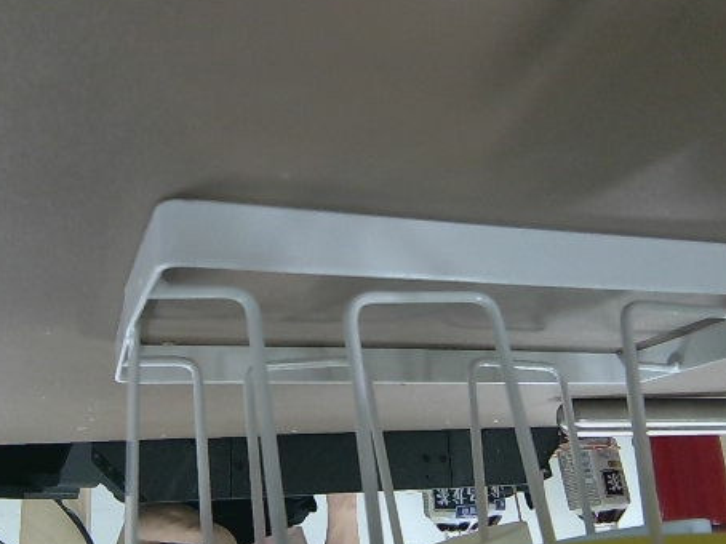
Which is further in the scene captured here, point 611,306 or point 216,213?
point 611,306

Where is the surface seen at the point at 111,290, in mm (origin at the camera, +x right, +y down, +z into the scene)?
(-70, 5, 204)

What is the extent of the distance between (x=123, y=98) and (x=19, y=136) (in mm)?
22

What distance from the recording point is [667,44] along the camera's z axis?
112 mm

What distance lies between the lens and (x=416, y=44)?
0.350ft

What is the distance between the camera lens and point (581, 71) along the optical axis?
0.384 feet

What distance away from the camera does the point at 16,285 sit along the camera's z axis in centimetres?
19.3

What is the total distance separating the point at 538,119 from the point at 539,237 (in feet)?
0.175

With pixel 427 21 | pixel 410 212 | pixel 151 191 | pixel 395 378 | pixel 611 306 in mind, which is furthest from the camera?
pixel 395 378

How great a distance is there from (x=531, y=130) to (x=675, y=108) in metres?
0.024

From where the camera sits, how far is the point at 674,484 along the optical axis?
0.709m

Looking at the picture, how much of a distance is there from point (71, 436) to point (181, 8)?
0.470 metres

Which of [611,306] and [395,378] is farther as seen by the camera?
[395,378]

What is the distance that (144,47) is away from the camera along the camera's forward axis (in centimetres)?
10.1

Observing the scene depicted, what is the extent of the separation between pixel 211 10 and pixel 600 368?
0.917 feet

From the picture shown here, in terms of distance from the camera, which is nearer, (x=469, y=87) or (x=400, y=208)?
(x=469, y=87)

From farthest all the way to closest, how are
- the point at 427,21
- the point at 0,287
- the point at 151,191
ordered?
1. the point at 0,287
2. the point at 151,191
3. the point at 427,21

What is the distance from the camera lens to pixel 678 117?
134mm

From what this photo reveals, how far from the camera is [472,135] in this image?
0.439 feet

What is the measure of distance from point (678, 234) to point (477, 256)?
2.28 inches

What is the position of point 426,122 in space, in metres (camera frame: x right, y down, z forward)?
(0.011, -0.025, 0.128)

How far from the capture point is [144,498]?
556 millimetres

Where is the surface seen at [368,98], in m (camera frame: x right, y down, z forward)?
(0.001, -0.028, 0.119)
